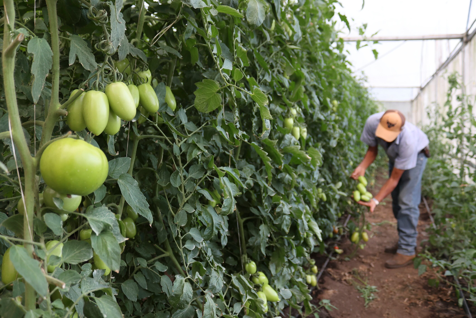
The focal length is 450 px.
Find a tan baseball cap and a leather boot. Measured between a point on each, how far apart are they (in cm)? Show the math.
Tan baseball cap: pixel (390, 125), depth: about 376.4 cm
Leather boot: pixel (399, 260), depth: about 395.6 cm
Difference across the image: about 117.6 cm
Depth difference = 395.6 - 376.4 = 19.2 cm
Straight-line distance = sqrt(difference across the image^2 + depth difference^2) = sqrt(117.6^2 + 19.2^2) = 119.2 cm
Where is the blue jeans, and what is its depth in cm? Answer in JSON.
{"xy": [408, 205], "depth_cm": 397.2}
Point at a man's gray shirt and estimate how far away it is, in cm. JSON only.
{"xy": [399, 146], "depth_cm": 383.5}
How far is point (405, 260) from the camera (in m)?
3.966
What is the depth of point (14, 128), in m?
1.443
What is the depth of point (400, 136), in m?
3.818
